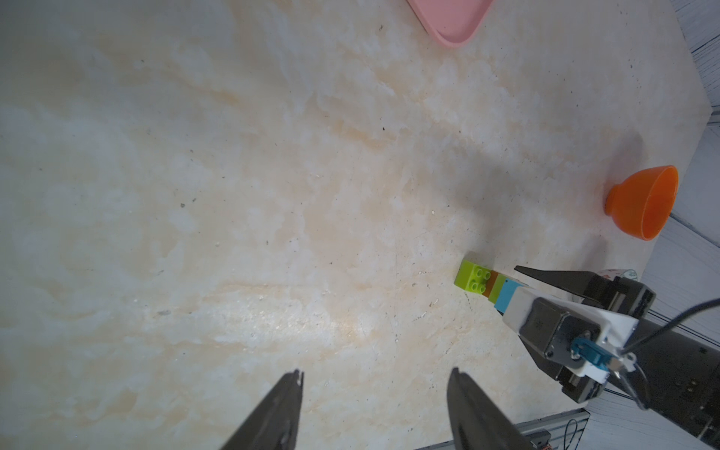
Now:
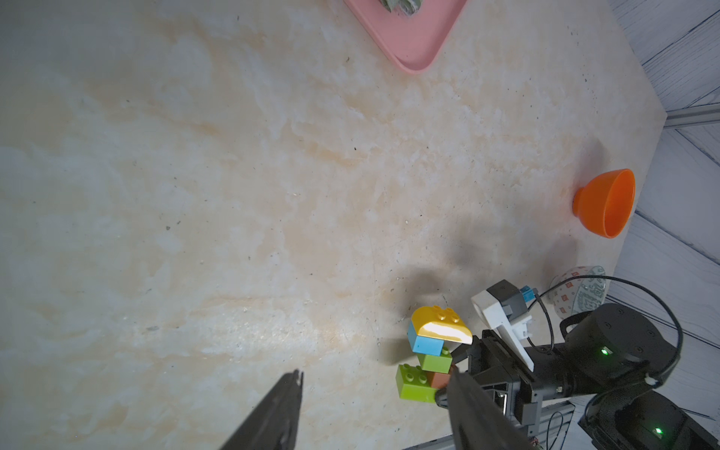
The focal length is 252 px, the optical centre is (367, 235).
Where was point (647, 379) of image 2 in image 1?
moved
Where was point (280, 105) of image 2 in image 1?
[306, 76]
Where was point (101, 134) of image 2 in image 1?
[113, 97]
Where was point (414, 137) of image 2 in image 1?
[446, 120]
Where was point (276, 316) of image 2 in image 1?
[293, 306]
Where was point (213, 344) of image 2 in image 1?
[227, 332]
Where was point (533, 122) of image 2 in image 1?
[572, 110]
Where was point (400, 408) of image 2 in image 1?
[415, 407]
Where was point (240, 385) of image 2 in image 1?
[254, 377]
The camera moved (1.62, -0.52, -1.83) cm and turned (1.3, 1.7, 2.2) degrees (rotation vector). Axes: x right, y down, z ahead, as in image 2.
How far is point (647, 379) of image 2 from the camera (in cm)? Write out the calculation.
Match in image 1: it moved, so can't triangulate
Depth by eye ≈ 22.5 cm
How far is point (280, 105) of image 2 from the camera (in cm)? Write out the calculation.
Match in image 1: (306, 76)
Lens distortion: small, but non-square pixels can throw off triangulation
Depth by eye ≈ 20.7 cm
